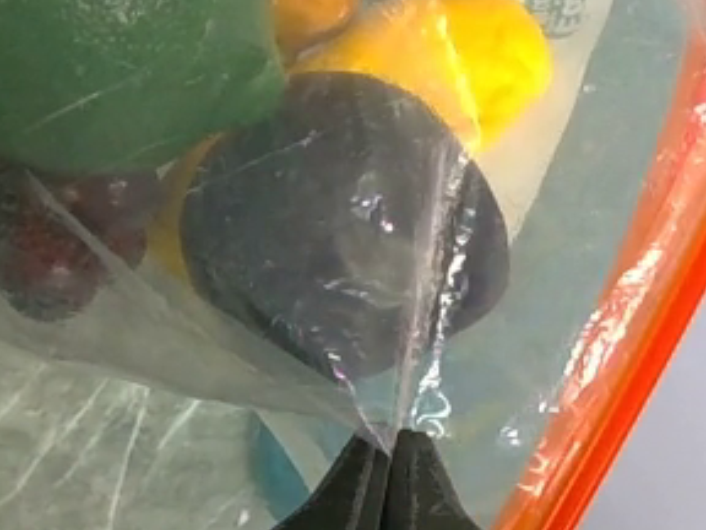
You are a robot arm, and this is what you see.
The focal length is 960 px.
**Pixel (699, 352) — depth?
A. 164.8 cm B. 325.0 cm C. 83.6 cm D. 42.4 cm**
C

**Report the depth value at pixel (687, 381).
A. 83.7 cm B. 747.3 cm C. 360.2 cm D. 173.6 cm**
A

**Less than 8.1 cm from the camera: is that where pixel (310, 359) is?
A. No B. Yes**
A

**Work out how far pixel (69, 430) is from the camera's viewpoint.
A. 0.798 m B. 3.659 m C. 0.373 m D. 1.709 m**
C

